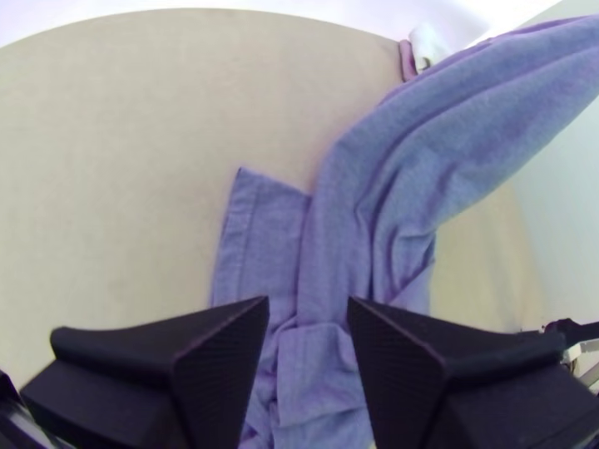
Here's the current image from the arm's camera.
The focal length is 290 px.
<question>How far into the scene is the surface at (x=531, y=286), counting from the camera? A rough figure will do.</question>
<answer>52 centimetres</answer>
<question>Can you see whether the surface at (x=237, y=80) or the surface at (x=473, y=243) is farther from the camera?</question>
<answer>the surface at (x=473, y=243)</answer>
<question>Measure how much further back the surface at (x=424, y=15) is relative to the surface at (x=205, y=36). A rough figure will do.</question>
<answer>26 centimetres</answer>
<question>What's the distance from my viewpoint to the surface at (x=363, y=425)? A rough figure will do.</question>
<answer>23 centimetres</answer>
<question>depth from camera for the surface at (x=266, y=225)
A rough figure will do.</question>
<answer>24 centimetres</answer>
